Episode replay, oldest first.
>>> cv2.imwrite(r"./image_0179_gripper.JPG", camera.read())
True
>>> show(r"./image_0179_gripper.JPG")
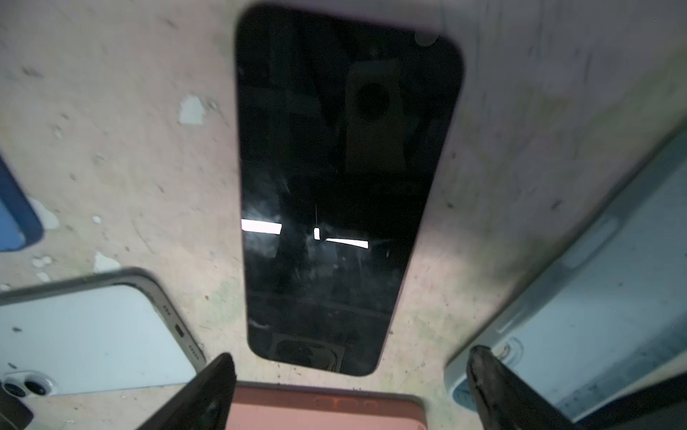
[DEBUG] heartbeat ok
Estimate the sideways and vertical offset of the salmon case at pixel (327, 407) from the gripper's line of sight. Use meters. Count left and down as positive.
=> [0.012, 0.070]
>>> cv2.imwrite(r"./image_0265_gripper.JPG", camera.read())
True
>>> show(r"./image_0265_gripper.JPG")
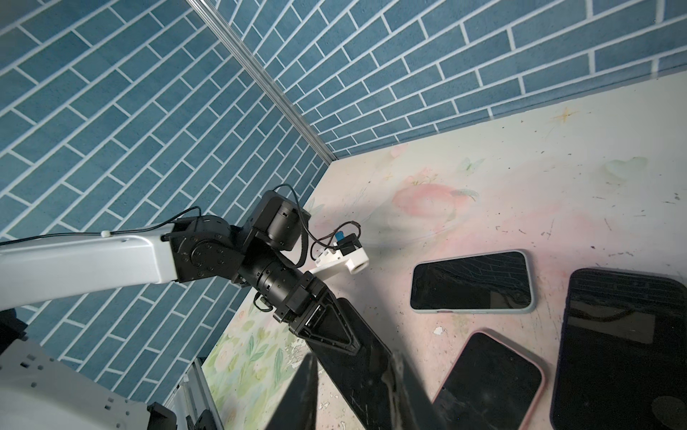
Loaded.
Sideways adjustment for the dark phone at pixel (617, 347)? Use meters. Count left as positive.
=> -0.234
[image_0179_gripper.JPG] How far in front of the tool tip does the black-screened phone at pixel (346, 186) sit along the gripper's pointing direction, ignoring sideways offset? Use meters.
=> 0.031
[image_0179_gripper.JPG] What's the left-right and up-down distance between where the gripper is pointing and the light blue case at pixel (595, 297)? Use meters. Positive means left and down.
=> [-0.114, -0.010]
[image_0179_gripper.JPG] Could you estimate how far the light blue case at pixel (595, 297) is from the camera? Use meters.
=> 0.111
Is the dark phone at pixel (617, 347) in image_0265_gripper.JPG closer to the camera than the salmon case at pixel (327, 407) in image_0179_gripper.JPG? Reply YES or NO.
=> NO
